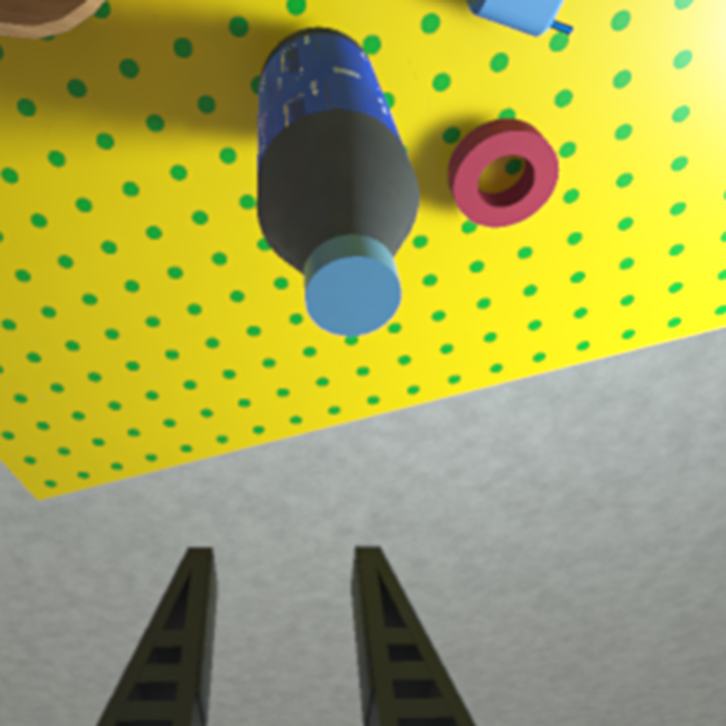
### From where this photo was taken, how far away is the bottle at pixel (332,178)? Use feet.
The camera is 0.7 ft from the bottle at pixel (332,178).

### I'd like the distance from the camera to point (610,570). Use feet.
The camera is 7.5 ft from point (610,570).

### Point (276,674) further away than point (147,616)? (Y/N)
Y.

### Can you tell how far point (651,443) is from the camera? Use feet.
About 6.2 ft.

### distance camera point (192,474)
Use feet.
It's roughly 5.9 ft from the lens.

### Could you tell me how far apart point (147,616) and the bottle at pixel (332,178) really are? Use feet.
I'd say 7.6 ft.

